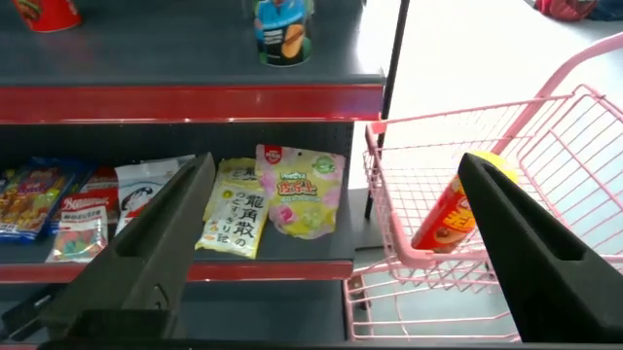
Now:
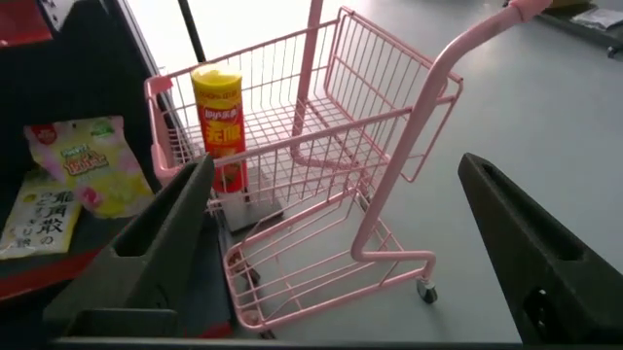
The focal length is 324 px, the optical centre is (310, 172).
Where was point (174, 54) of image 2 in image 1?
hidden
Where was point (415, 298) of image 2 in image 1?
out of view
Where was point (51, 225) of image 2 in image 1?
[244, 227]
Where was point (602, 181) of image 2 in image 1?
out of view
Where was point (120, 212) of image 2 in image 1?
[303, 234]
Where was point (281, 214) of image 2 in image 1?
hidden
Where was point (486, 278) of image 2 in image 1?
out of view
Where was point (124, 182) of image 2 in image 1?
[319, 212]
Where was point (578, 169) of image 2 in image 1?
out of view
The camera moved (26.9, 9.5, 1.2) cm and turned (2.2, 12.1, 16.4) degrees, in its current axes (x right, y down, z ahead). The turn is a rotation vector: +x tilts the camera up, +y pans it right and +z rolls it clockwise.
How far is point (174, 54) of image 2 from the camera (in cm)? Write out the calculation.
Match in image 1: hidden, so can't triangulate
Depth ≈ 228.0 cm
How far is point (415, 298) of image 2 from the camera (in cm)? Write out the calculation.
Match in image 1: out of view, so can't triangulate
Depth ≈ 102.0 cm
